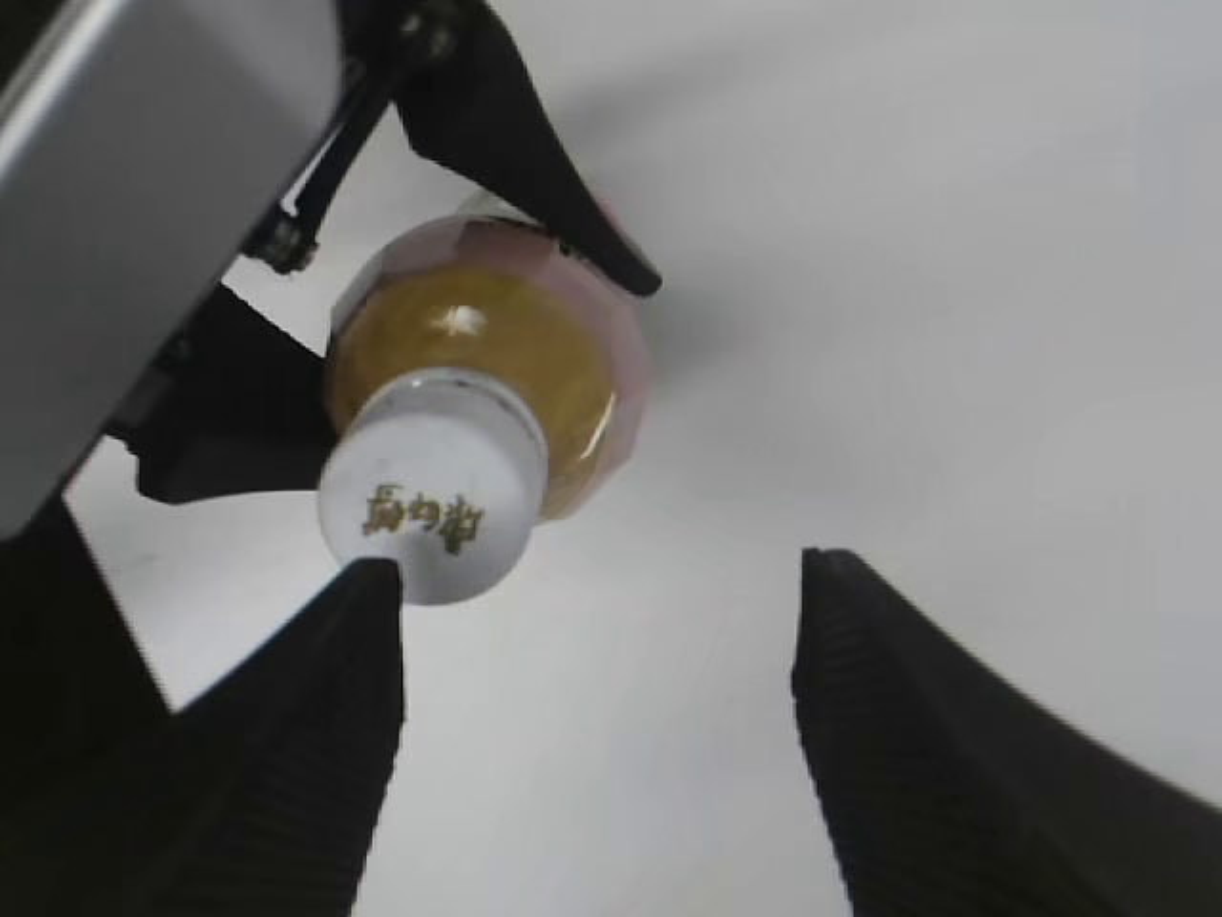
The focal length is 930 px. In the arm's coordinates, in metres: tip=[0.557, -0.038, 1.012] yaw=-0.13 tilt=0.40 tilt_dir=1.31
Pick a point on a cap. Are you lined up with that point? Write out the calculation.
Cap: at (426, 518)
Where the gripper would land: (560, 475)
Error right in the picture ≈ -0.024 m
Error up in the picture ≈ 0.013 m, ignoring height (the point only appears below the landing spot because of the viewpoint)
Picture right, in the arm's axes = (cos(yaw), sin(yaw)) = (cos(-0.13), sin(-0.13)) = (0.992, -0.130)
Picture up, in the arm's axes = (-sin(yaw), cos(yaw)) = (0.130, 0.992)
Move = error right × picture right + error up × picture up = -0.024 × (0.992, -0.130) + 0.013 × (0.130, 0.992) = (-0.022, 0.016) m
Goal = tip + move = (0.557, -0.038) + (-0.022, 0.016) = (0.535, -0.022) m
Distance to move = √((-0.022)² + 0.016²) = 0.027 m
Lined up (within 0.02 m)? 0.027 ≥ 0.02, so no
